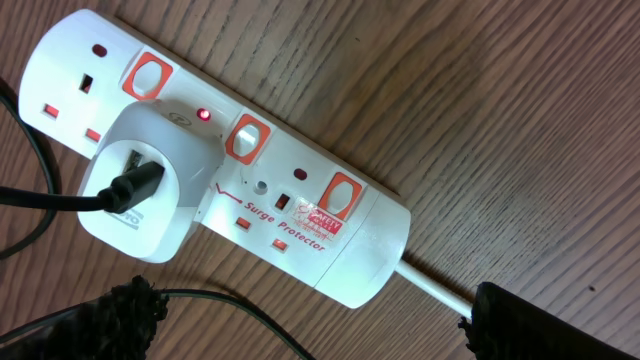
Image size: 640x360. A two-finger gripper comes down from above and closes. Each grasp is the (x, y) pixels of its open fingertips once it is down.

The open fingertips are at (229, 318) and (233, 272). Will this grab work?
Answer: No

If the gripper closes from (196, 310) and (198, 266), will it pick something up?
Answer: Yes

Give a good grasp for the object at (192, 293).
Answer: [[193, 311], [198, 265]]

